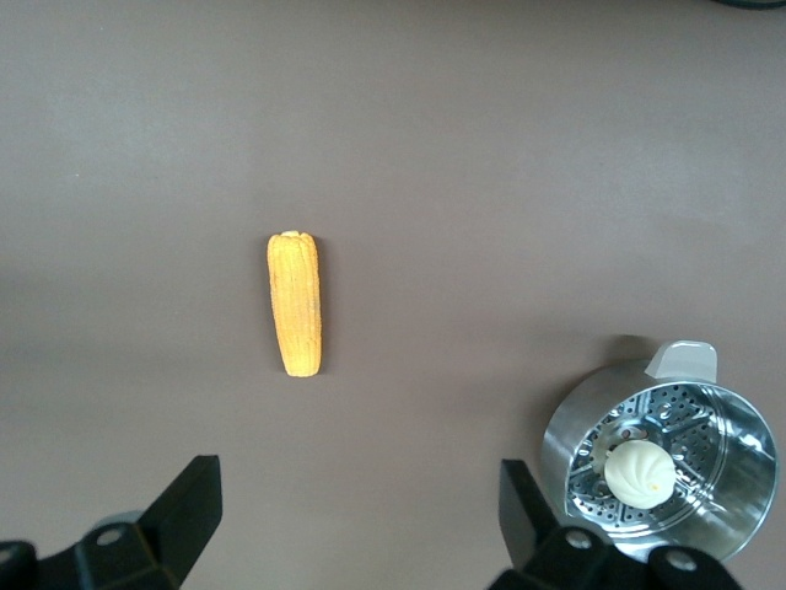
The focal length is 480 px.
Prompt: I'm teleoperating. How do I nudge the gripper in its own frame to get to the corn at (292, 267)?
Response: left: 9.0cm, then up: 5.2cm, then forward: 32.6cm

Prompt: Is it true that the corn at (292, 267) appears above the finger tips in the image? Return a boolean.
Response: true

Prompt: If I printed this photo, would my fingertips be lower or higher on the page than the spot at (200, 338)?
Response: lower

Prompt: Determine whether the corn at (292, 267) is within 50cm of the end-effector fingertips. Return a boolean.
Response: true

